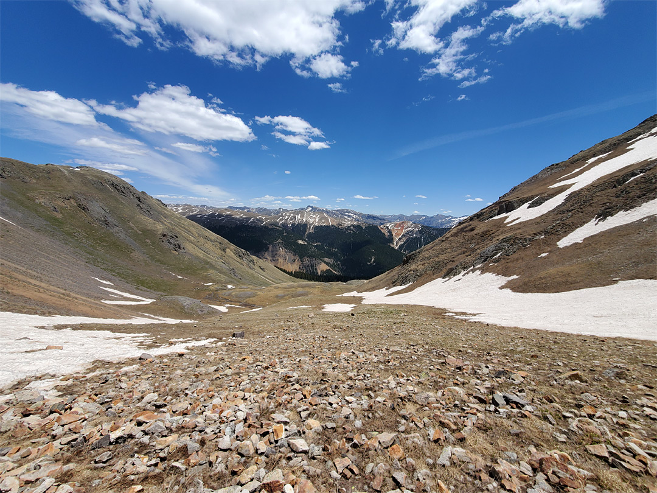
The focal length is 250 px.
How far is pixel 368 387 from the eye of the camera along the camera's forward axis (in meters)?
8.63

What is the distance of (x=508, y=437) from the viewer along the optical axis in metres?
5.79

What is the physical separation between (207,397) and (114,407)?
2.53 m

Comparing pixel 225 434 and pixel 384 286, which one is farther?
pixel 384 286

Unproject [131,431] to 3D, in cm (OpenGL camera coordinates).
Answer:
(-482, -452, -603)

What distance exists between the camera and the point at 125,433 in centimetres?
598

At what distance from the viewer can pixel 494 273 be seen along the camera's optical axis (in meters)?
44.6

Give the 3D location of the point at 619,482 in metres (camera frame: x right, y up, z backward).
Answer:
(5.16, -4.19, -4.38)

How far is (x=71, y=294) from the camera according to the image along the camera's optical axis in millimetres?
35188

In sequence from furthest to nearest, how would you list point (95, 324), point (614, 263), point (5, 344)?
point (614, 263) > point (95, 324) > point (5, 344)

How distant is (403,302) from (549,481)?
43.7 metres

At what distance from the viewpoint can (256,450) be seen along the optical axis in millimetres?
5520

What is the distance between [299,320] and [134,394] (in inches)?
808

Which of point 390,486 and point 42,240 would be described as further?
point 42,240

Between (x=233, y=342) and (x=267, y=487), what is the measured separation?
13.4m

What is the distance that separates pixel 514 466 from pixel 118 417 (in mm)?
9685

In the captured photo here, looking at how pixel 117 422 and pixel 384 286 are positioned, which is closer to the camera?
pixel 117 422

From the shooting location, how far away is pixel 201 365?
11.5m

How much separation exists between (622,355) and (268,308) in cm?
5182

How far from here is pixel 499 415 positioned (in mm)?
6703

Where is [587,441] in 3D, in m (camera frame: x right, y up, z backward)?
(5.76, -4.33, -5.48)

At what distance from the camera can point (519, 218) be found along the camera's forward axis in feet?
208

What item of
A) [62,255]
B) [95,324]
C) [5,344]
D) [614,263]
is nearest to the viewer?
[5,344]
